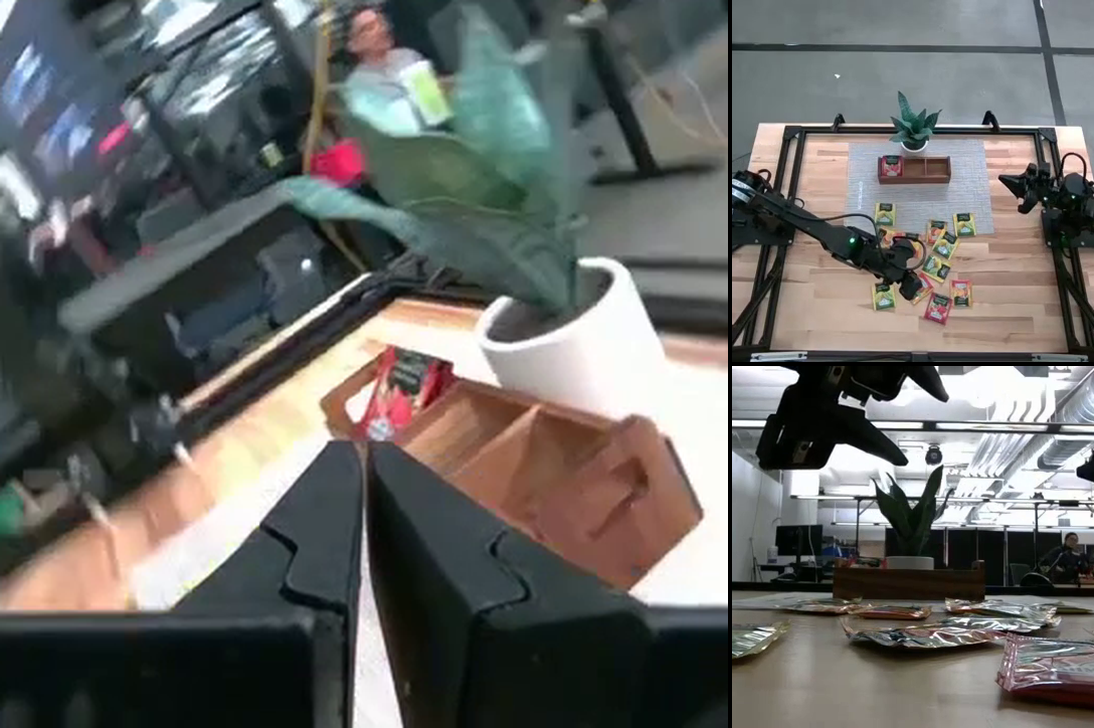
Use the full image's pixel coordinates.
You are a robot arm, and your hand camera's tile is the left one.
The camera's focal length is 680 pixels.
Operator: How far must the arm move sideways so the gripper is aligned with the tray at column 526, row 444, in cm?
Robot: right 10.5 cm
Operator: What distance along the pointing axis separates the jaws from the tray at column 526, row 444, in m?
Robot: 0.227 m
